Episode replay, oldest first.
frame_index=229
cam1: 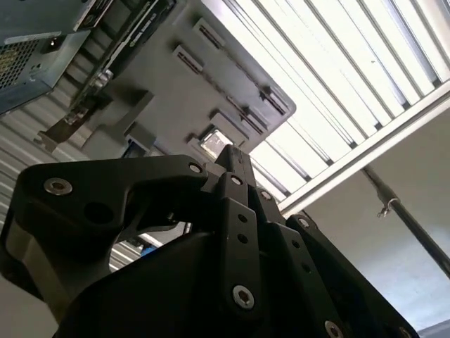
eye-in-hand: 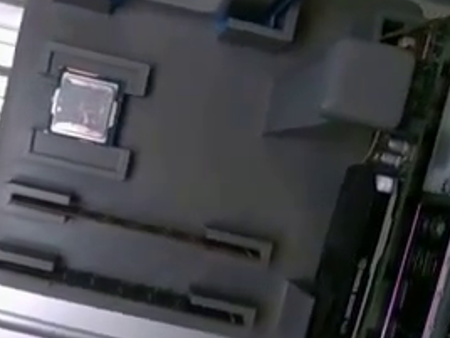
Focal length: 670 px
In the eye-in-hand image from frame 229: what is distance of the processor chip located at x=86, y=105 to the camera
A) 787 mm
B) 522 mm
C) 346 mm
C)

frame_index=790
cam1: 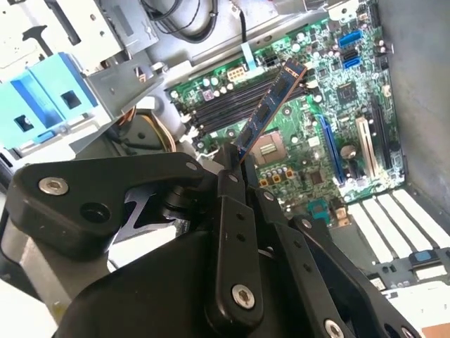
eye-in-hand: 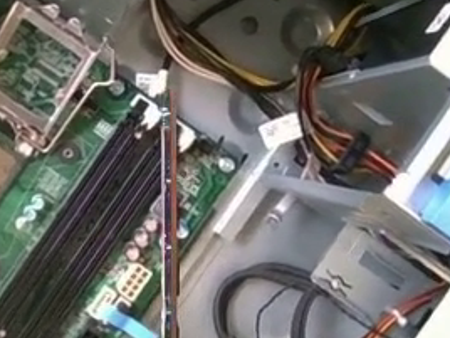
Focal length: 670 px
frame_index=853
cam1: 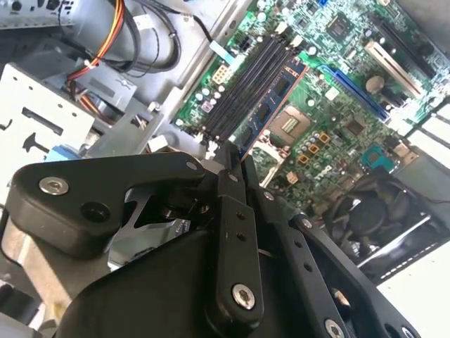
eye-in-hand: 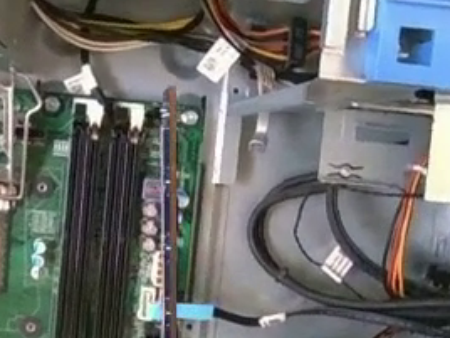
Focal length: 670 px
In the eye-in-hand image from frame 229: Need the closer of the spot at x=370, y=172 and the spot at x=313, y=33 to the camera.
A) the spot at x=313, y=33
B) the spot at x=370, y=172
B)

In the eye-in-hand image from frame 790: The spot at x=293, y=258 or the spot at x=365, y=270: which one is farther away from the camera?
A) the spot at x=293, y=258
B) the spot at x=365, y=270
A)

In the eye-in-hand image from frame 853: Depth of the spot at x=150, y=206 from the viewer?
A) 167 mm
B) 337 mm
B)

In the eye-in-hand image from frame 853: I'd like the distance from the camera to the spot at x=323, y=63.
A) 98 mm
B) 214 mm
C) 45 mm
B)

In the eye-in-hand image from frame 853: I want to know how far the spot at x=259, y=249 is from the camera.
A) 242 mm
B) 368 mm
B)

